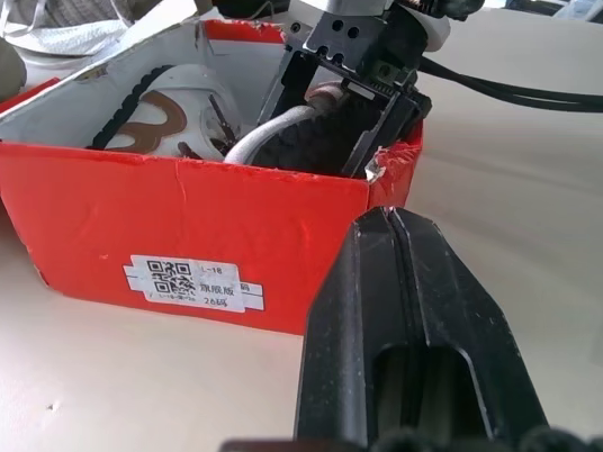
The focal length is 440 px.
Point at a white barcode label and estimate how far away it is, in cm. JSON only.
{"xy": [196, 282], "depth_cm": 17.8}
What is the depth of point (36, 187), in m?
0.16
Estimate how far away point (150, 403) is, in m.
0.16
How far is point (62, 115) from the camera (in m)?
0.19
